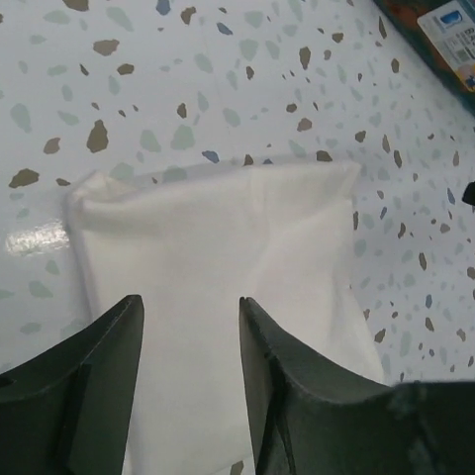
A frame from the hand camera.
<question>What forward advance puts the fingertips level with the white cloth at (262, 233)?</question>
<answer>About 144 mm.</answer>
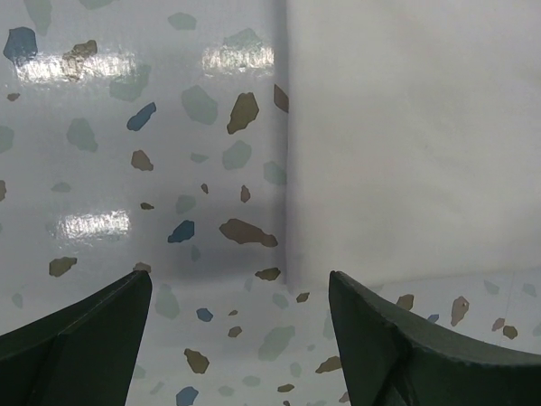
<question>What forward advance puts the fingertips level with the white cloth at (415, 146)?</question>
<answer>About 68 mm.</answer>
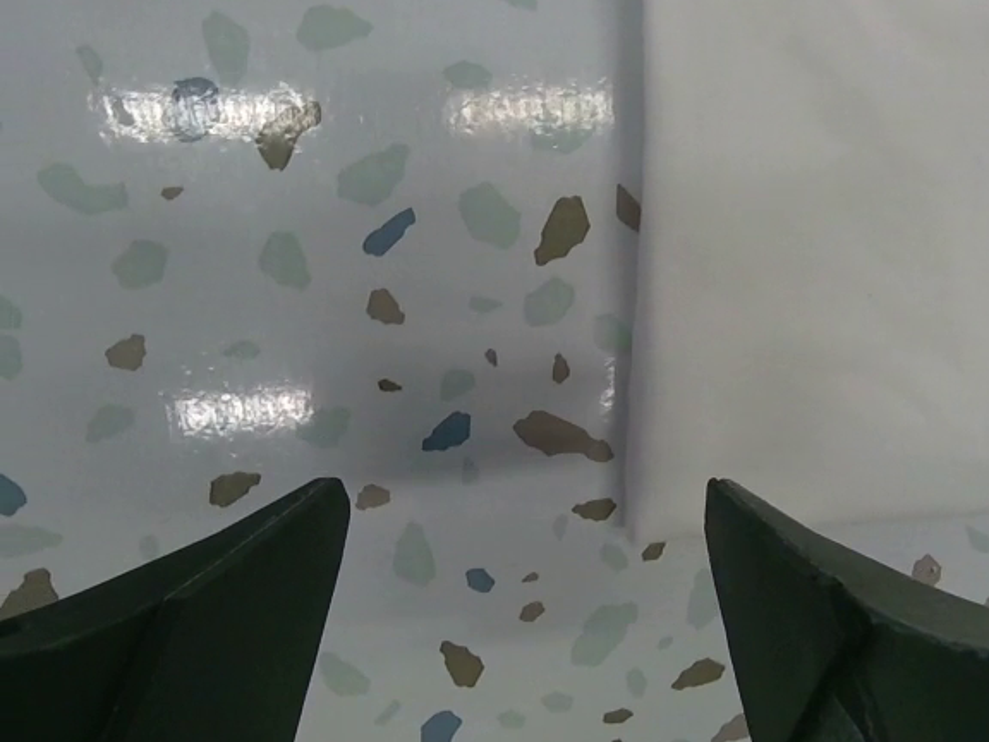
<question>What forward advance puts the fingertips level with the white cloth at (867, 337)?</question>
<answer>About 67 mm.</answer>
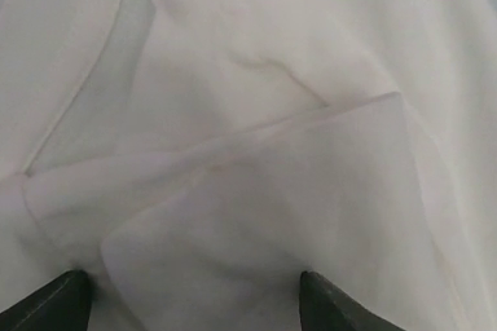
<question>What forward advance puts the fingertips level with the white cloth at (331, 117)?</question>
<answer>About 31 mm.</answer>
